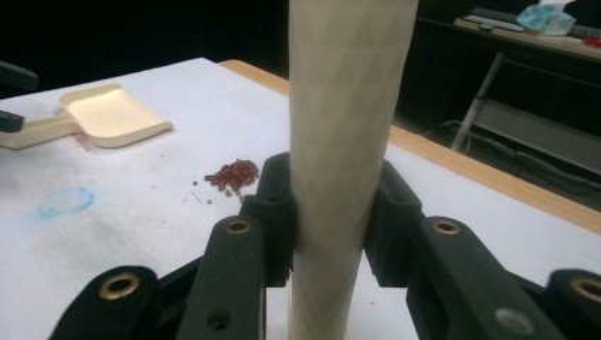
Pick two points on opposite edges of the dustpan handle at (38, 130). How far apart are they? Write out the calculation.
Physical span: about 3.1 cm
Endpoints: (36, 121), (42, 143)
Span in the image = sqrt((42 - 36)^2 + (143 - 121)^2) = 23 px
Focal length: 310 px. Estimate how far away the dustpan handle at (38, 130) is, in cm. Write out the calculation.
Distance = focal length * physical span / span in the image = 310 * 3.1 / 23 = 41.8 cm
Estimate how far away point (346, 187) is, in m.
0.077
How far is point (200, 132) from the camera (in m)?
0.457
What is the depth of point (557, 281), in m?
0.060
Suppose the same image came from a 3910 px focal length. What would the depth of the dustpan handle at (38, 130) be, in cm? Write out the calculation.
Distance = focal length * physical span / span in the image = 3910 * 3.1 / 23 = 527.0 cm
